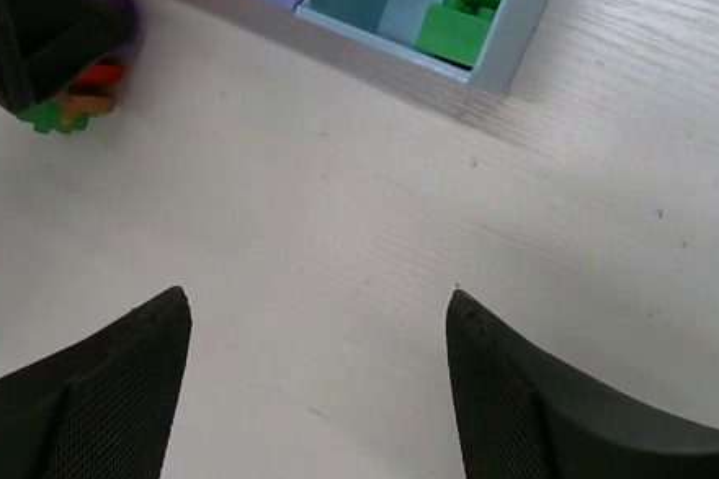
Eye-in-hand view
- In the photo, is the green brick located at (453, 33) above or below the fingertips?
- In the photo, the green brick located at (453, 33) is above the fingertips.
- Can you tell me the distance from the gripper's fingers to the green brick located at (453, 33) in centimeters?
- The gap between the jaw tips and the green brick located at (453, 33) is about 15.6 cm.
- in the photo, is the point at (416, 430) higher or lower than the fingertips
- The point at (416, 430) is lower in the photo.
